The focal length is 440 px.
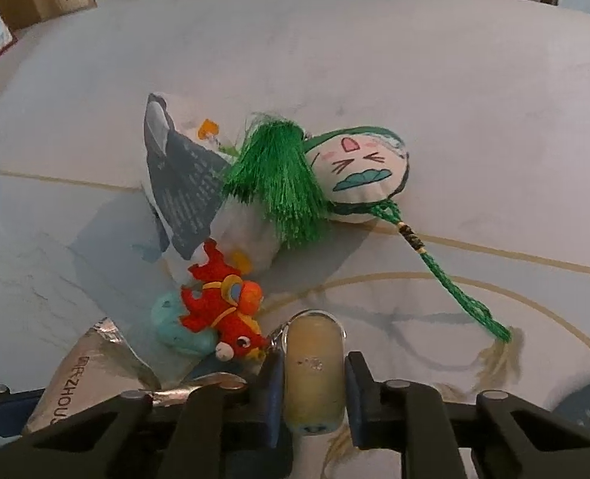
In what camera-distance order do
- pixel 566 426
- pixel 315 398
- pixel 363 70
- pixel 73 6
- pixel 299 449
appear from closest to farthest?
1. pixel 566 426
2. pixel 315 398
3. pixel 299 449
4. pixel 363 70
5. pixel 73 6

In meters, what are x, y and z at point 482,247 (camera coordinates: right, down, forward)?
(0.095, 0.004, 0.213)

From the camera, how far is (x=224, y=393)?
0.094 metres

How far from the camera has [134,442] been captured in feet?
0.241

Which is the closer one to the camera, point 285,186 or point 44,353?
point 285,186

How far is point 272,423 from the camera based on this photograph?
9.1 centimetres

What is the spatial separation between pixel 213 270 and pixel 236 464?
8.6cm

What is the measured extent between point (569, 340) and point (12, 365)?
0.311 meters

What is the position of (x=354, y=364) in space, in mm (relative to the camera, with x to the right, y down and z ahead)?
(16, 35, 120)

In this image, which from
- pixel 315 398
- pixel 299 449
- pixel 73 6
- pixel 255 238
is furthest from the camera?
pixel 73 6

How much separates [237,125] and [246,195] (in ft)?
0.441

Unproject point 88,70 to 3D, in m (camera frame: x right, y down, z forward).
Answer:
(-0.224, -0.184, 0.424)

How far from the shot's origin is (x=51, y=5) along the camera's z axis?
58.2cm

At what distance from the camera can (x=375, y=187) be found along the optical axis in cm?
20.1

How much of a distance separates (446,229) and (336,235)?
5.8cm

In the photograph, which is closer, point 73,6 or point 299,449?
point 299,449

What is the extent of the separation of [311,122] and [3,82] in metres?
0.476

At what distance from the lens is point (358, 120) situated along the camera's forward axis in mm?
283

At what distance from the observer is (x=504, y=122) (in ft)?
0.849

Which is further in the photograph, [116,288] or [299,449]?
[116,288]

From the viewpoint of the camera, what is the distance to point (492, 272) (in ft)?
0.670

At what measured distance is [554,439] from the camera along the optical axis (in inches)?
2.70

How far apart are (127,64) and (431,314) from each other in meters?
0.375
